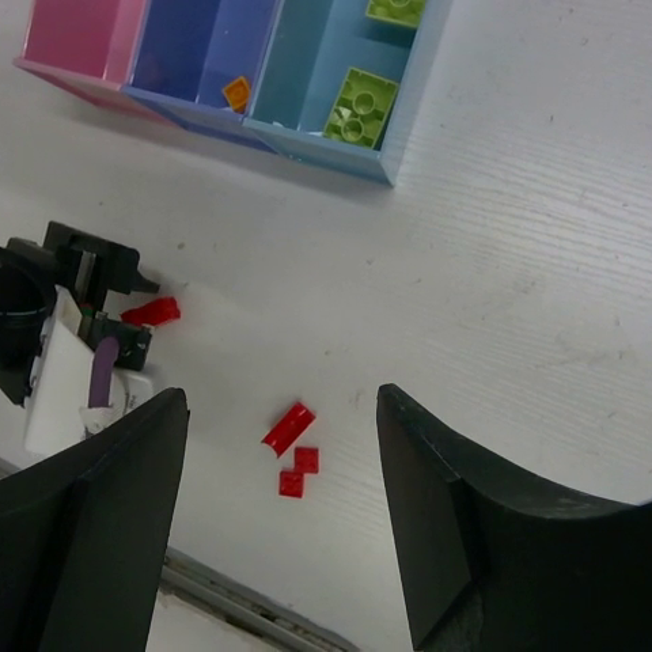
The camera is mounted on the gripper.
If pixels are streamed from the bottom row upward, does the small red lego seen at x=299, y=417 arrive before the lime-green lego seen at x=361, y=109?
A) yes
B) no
A) yes
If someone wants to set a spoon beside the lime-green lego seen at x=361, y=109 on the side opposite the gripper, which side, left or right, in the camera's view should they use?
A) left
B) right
B) right
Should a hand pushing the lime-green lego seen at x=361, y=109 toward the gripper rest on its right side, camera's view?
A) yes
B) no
A) yes
